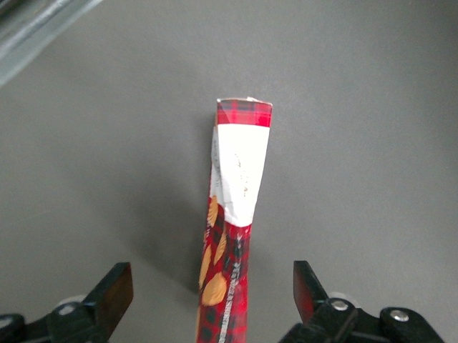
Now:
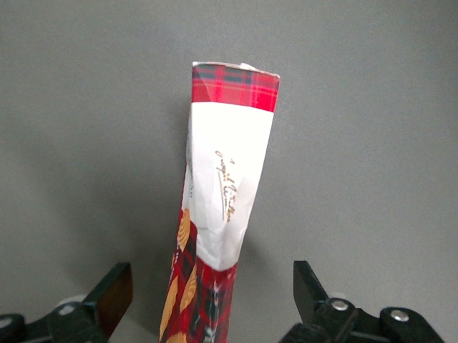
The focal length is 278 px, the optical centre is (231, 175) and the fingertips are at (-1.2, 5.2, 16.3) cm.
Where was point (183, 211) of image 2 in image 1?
[211, 198]
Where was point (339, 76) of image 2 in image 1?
[324, 90]
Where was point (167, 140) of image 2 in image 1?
[196, 146]
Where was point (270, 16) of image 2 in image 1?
[269, 49]
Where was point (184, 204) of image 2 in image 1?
[212, 192]
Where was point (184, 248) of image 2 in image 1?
[213, 224]
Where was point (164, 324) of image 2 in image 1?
[203, 276]
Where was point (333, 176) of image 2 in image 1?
[324, 167]
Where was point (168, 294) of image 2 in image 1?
[204, 257]
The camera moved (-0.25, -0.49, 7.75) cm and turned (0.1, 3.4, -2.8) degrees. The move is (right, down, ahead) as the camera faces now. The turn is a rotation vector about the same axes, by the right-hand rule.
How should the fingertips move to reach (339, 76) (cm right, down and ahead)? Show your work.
Same point in image 1: (324, 90)
Lens distortion: small
Without the rotation = (324, 90) rotated by (-0.1, -3.4, 2.8) degrees = (310, 96)
Shift in x = 310 − 339 = -29 px
Pixels from centre = 310 − 231 = 79 px
Depth = (focal length × move right − pixels from centre × move ahead) ÷ shift = (278 × (-0.25) − 79 × 7.75) ÷ (-29) = (-69.5 − 612.25) ÷ (-29) = -681.75 ÷ (-29) = 23.5 cm
Right of the camera = (x − centre x) × depth ÷ focal length = (339 − 231) × 23.5 ÷ 278 = 9.1 cm
Down from the camera = (y − centre y) × depth ÷ focal length = (76 − 175) × 23.5 ÷ 278 = -8.4 cm
From the fingertips = (right, down, depth) − fingertips = (9.1, -8.4, 23.5) − (-1.2, 5.2, 16.3) = (10.3, -13.6, 7.2) cm
Is that point where the fingertips would close? no
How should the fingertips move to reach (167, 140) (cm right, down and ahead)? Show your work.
Same point in image 1: (196, 146)
Lens distortion: small
Without the rotation = (196, 146) rotated by (-0.1, -3.4, 2.8) degrees = (181, 144)
Shift in x = 181 − 167 = 14 px
Pixels from centre = 181 − 231 = -50 px
Depth = (focal length × move right − pixels from centre × move ahead) ÷ shift = (278 × (-0.25) − (-50) × 7.75) ÷ 14 = (-69.5 − (-387.5)) ÷ 14 = 318 ÷ 14 = 22.7 cm
Right of the camera = (x − centre x) × depth ÷ focal length = (167 − 231) × 22.7 ÷ 278 = -5.2 cm
Down from the camera = (y − centre y) × depth ÷ focal length = (140 − 175) × 22.7 ÷ 278 = -2.9 cm
From the fingertips = (right, down, depth) − fingertips = (-5.2, -2.9, 22.7) − (-1.2, 5.2, 16.3) = (-4.0, -8.1, 6.4) cm
Is that point where the fingertips would close? no
